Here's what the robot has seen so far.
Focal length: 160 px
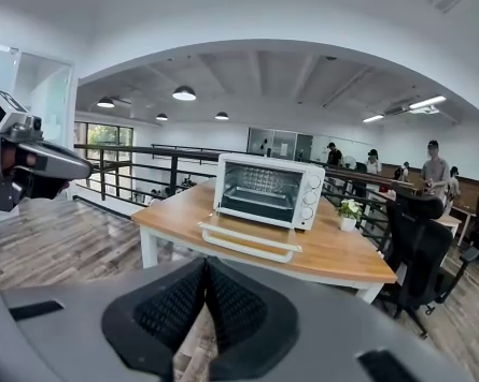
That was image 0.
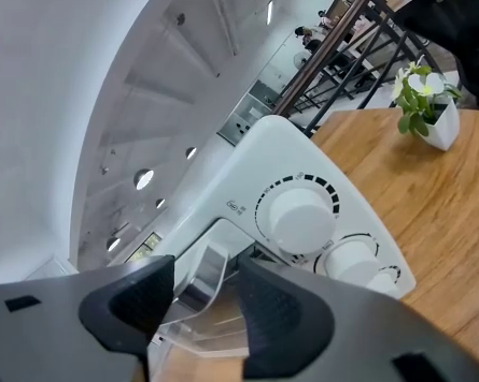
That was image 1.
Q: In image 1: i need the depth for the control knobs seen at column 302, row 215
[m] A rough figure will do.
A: about 0.09 m
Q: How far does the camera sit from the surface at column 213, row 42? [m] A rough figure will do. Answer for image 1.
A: about 3.37 m
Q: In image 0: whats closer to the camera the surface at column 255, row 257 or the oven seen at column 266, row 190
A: the surface at column 255, row 257
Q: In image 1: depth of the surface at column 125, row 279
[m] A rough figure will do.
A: about 0.06 m
